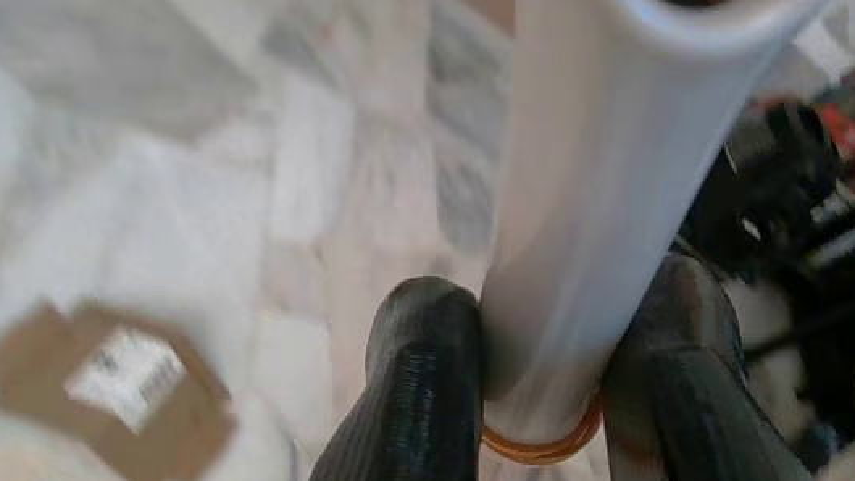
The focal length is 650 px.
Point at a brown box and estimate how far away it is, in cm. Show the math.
Location: (108, 376)
Opposite edges: (14, 325), (220, 449)
Size in pixels = √((220 − 14)² + (449 − 325)²) = 240 px
Actual size ≈ 24.4 cm
Depth = focal length × actual size / size in pixels = 650 × 24.4 / 240 = 66.1 cm
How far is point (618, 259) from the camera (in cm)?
7.0
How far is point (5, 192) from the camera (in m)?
0.740
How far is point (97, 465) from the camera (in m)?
0.661
